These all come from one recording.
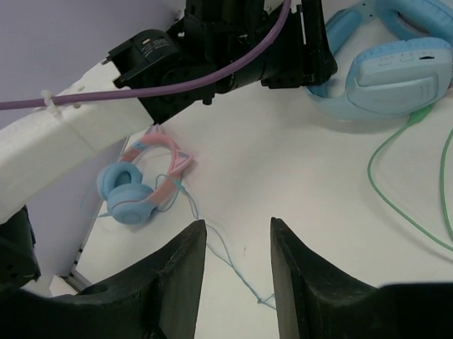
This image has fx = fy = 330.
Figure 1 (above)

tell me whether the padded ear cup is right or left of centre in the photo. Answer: right
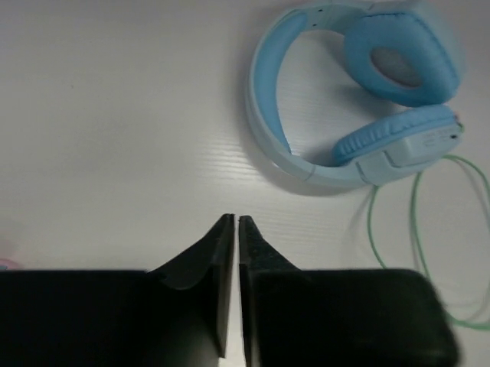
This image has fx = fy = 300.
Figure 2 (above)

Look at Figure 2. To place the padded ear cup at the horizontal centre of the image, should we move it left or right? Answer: left
